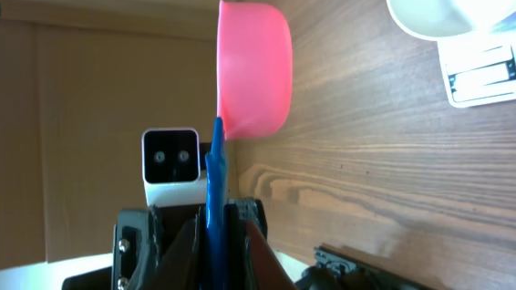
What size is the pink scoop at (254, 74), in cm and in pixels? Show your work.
Real size ≈ 6.0 cm
Edges: (254, 3), (254, 136)
Size in pixels = 136 − 3 = 133 px
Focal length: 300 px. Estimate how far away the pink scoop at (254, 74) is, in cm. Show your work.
Depth = focal length × real size / size in pixels = 300 × 6.0 / 133 = 13.5 cm
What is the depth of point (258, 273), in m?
0.062
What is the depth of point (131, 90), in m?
0.952
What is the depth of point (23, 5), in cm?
84.9
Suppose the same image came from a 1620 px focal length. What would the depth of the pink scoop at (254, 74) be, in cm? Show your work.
Depth = focal length × real size / size in pixels = 1620 × 6.0 / 133 = 73.1 cm
